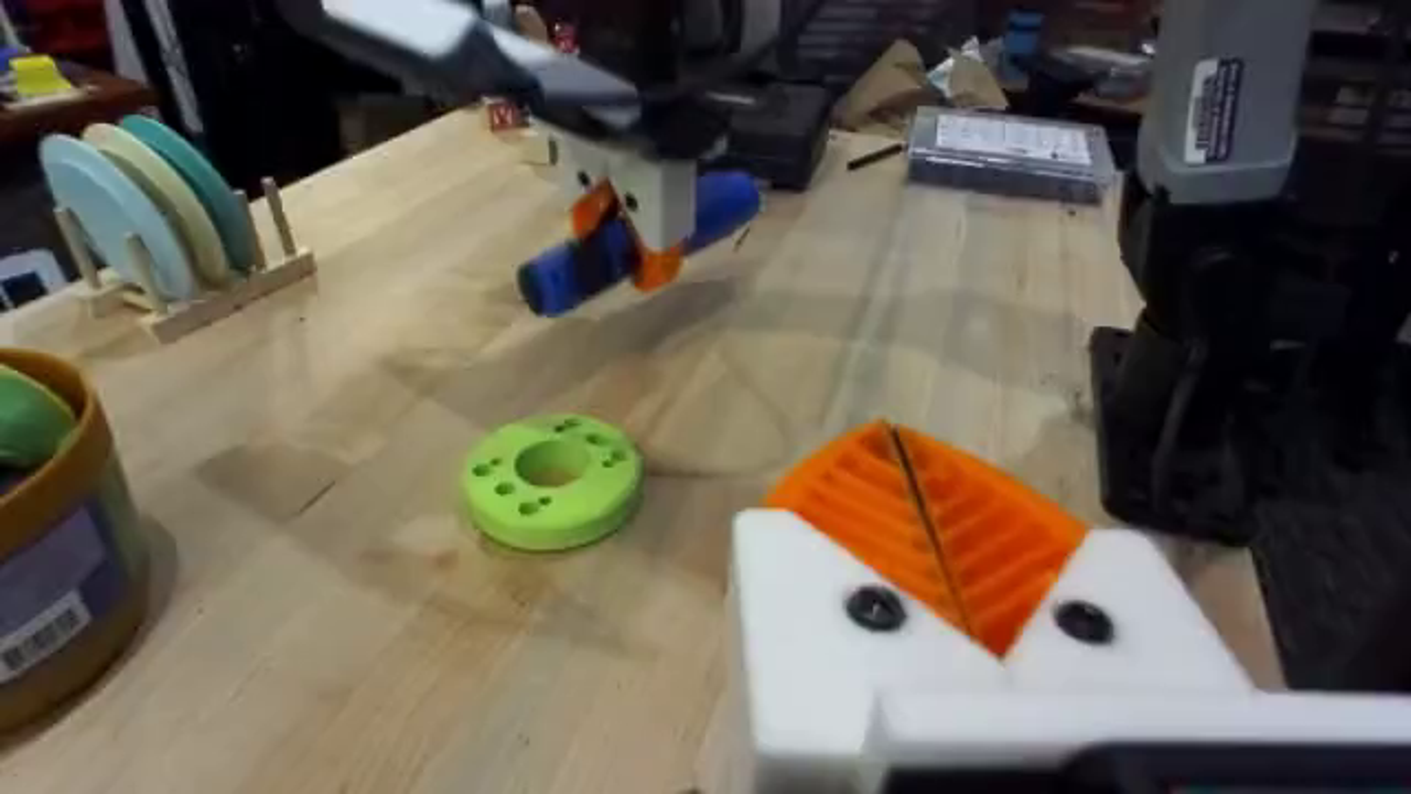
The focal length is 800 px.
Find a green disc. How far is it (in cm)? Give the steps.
Position in the image: (552, 477)
Edges: (467, 504), (640, 461)
Size in pixels = sqrt((640 - 467)**2 + (504 - 461)**2) = 178 px
Actual size ~ 8.6 cm
Depth = focal length * actual size / size in pixels = 800 * 8.6 / 178 = 38.7 cm
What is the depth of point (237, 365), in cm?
49.8
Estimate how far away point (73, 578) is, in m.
0.29
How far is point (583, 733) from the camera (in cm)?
30.6
